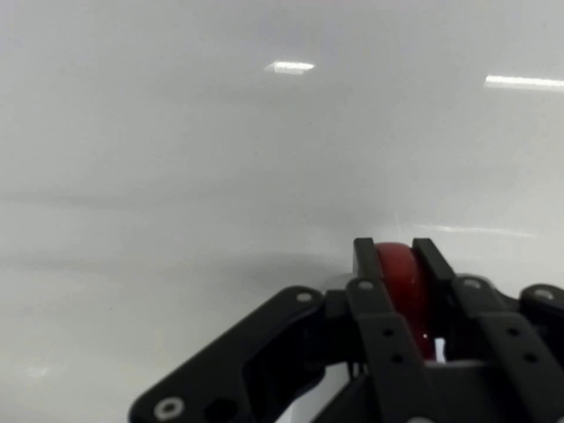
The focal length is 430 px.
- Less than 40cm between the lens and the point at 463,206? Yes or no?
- yes
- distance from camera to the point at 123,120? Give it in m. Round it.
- 0.21m from the camera.
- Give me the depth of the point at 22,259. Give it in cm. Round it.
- Looks like 24cm.
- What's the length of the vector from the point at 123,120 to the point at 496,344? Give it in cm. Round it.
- It's about 18cm.
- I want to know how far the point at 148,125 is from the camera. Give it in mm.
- About 207mm.
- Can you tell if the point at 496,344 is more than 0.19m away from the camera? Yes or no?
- no
